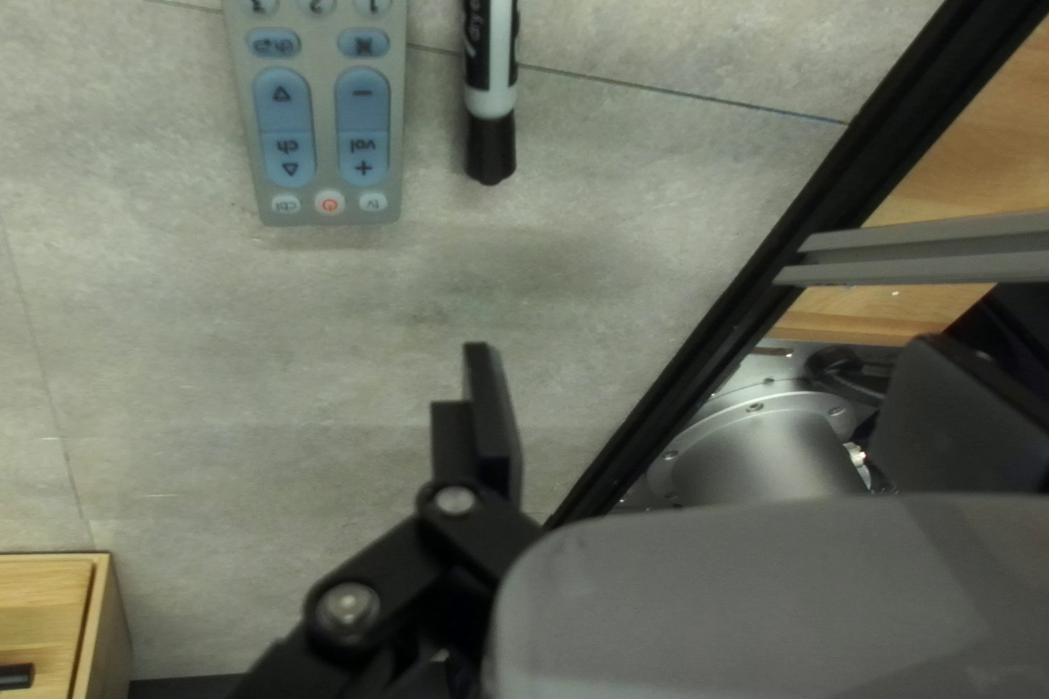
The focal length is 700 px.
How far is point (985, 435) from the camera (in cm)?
12.4
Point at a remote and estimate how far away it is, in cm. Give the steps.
Pixel: (318, 49)
Edges: (243, 112), (403, 112)
Apparent size = 403 − 243 = 160 px
Physical size ≈ 4.6 cm
Distance from the camera = focal length × physical size ÷ apparent size = 700 × 4.6 ÷ 160 = 20.1 cm
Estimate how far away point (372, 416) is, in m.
0.359
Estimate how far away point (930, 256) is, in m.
0.233
